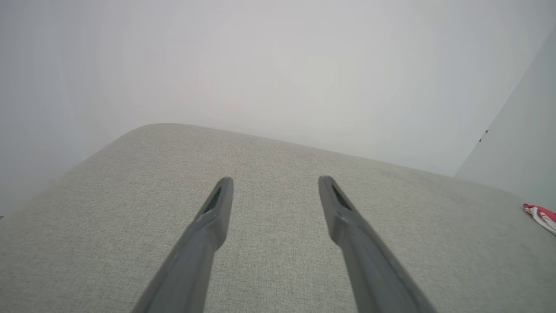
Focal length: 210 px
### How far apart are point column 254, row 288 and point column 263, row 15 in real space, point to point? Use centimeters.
56.9

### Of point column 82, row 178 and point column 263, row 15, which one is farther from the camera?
point column 263, row 15

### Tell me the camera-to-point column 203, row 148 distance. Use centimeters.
40.9

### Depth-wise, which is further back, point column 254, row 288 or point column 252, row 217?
point column 252, row 217

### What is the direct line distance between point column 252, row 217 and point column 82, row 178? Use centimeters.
25.0

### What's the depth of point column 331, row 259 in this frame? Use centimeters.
24.2

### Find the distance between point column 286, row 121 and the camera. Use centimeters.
66.7

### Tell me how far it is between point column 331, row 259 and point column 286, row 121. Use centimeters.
47.5

